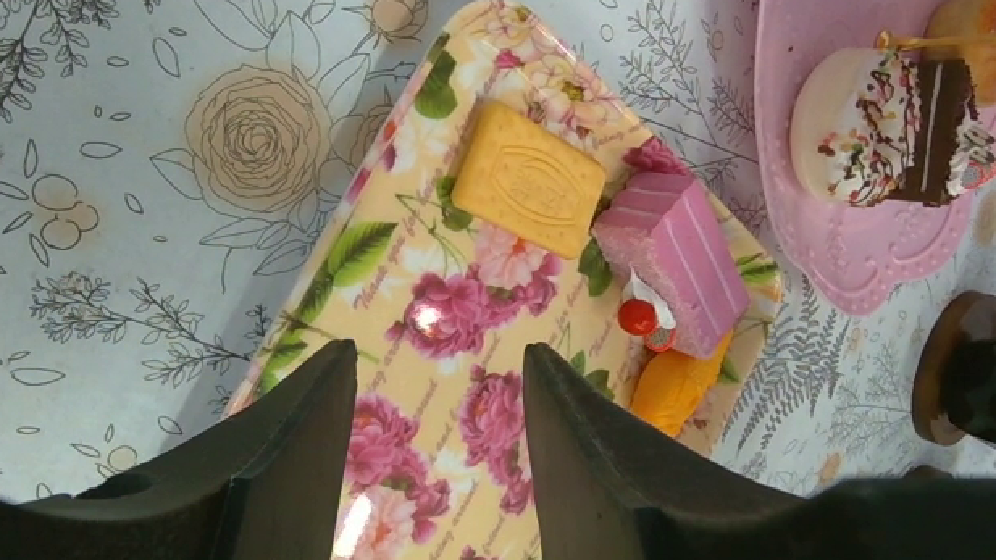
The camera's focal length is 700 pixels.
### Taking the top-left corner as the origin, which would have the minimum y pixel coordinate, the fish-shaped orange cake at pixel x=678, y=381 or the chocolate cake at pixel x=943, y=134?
The chocolate cake.

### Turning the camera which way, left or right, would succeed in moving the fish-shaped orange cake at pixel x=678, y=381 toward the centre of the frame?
Right.

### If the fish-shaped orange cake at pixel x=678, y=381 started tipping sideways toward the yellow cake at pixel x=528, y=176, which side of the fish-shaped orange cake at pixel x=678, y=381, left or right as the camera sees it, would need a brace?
Left.

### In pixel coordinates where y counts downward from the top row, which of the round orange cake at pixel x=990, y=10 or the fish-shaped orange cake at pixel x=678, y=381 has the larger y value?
The fish-shaped orange cake.

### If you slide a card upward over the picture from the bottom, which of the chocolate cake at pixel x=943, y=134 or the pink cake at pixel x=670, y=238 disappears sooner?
The pink cake.

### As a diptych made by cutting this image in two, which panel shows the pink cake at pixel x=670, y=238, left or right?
Right.

